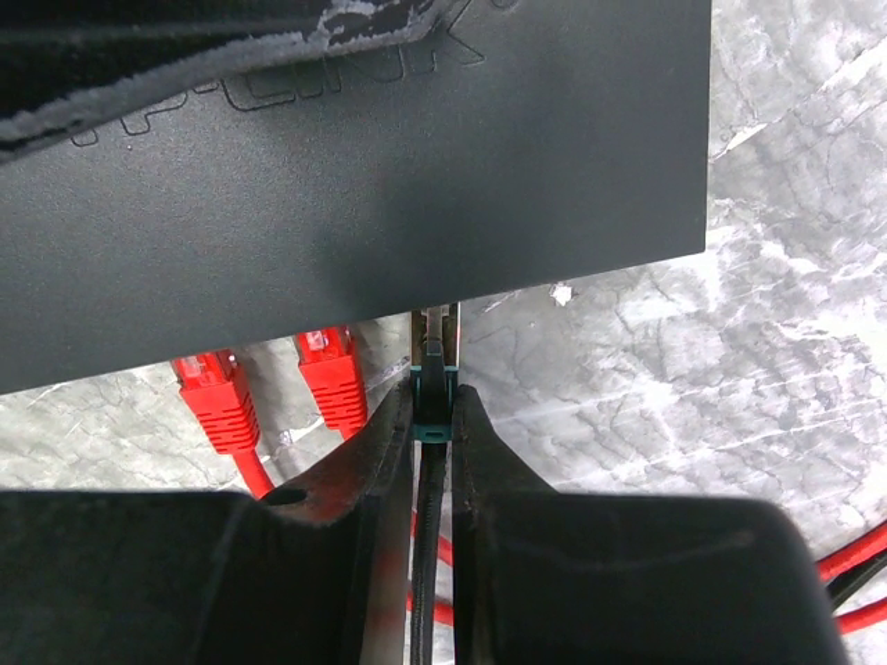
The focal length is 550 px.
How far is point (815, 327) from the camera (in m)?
0.154
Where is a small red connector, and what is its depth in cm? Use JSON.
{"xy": [327, 352], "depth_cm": 12.8}
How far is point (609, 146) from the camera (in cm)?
10.2
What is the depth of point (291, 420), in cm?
15.4
